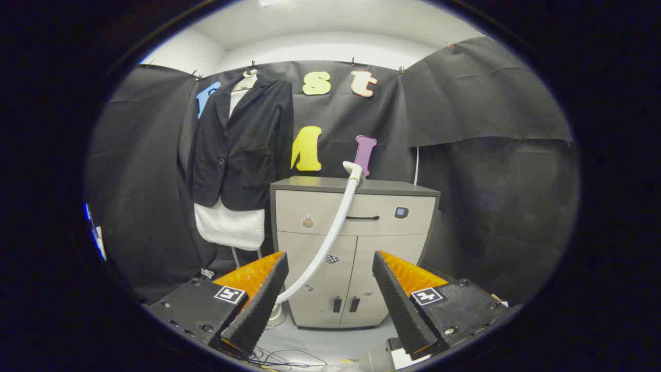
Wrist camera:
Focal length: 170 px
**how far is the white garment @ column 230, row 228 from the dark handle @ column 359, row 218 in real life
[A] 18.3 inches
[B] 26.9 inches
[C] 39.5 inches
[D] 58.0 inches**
A

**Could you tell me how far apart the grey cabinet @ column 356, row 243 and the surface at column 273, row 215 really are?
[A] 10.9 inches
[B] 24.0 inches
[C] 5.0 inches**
A

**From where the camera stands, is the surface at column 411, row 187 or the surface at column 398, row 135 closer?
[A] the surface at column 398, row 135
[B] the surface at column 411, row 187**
B

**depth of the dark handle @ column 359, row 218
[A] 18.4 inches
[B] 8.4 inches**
A

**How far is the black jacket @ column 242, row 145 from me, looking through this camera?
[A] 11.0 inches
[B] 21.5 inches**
B

